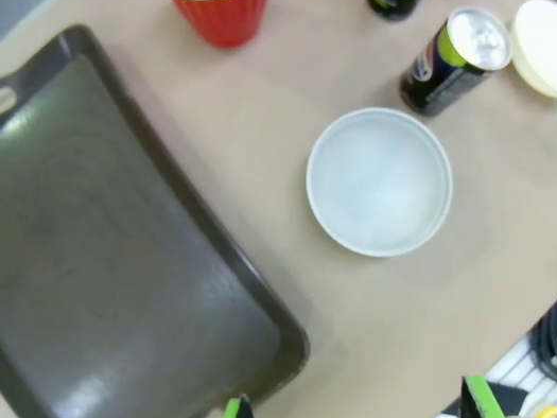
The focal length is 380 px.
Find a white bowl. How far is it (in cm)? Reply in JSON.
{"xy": [378, 169], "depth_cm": 30.4}
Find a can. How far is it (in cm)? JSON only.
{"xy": [470, 47], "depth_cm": 19.8}
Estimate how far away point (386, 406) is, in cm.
33.2
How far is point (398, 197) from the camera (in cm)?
30.6
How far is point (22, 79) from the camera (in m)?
0.243
